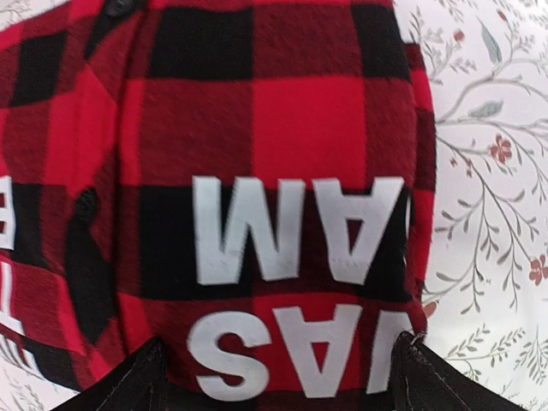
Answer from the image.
Is pixel 219,271 less than 200 mm from the camera? Write 1 for yes and 0 for no.
=> 1
Is pixel 521,129 less than 200 mm from the camera? Write 1 for yes and 0 for no.
=> 1
Is pixel 26,270 less than 70 mm from the camera? Write 1 for yes and 0 for no.
=> 0
Is pixel 80,240 less than 200 mm from the camera? Write 1 for yes and 0 for no.
=> 1
